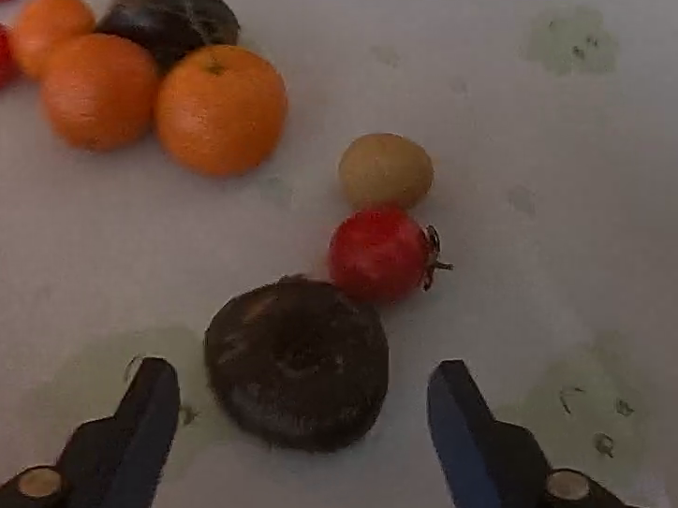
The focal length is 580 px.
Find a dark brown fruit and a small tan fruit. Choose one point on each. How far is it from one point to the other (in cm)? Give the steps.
Dark brown fruit: pixel (297, 379), depth ≈ 13.2 cm
Small tan fruit: pixel (386, 171), depth ≈ 16.9 cm
Offset in the image plane ≈ 5.8 cm
Depth offset = 16.9 − 13.2 = 3.7 cm
Total distance = √(offset in the image plane² + depth offset²) = √(5.8² + 3.7²) = 6.9 cm
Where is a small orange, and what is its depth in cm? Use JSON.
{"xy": [49, 19], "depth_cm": 18.5}
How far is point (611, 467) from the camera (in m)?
0.14
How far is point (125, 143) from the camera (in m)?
0.18
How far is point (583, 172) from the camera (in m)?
0.20
